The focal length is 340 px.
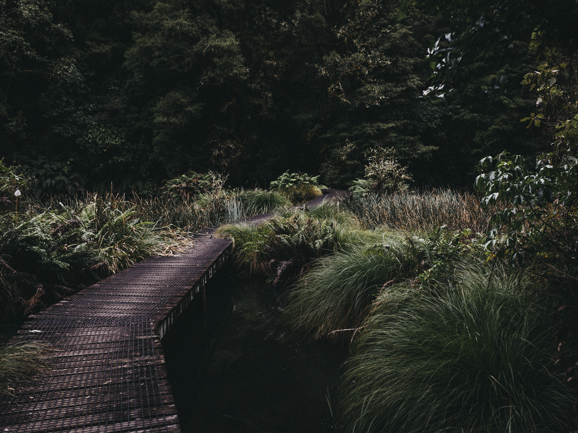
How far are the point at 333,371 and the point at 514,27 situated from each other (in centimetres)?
243

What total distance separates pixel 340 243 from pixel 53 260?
2.97 m

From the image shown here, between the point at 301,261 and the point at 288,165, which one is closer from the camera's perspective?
the point at 301,261

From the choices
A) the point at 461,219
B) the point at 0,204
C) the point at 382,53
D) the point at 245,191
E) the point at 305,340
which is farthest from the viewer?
the point at 382,53

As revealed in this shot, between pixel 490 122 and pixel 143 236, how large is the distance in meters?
14.6

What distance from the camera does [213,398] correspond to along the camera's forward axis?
2424mm

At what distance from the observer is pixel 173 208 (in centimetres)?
668

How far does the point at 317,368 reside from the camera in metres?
2.70

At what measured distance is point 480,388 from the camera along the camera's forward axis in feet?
5.25

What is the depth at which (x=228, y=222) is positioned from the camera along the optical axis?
6.57 metres

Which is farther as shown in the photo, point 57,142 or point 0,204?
point 57,142

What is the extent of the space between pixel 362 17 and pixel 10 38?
37.6 feet

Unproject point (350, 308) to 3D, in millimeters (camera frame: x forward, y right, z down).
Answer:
(2919, 538, 796)

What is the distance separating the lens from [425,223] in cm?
491

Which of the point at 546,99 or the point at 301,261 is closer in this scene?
the point at 546,99

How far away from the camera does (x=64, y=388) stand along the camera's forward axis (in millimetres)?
1651

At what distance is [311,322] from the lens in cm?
313

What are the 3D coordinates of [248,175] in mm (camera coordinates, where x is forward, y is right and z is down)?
(13734, -1627, -1651)

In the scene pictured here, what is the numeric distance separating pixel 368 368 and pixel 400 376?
0.77 feet

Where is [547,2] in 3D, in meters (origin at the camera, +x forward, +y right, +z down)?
(1.17, 0.92, -0.76)

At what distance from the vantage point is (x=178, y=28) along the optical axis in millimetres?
10960

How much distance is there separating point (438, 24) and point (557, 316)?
53.6 feet

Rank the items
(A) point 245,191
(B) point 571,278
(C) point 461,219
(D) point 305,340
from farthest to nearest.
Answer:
(A) point 245,191 → (C) point 461,219 → (D) point 305,340 → (B) point 571,278
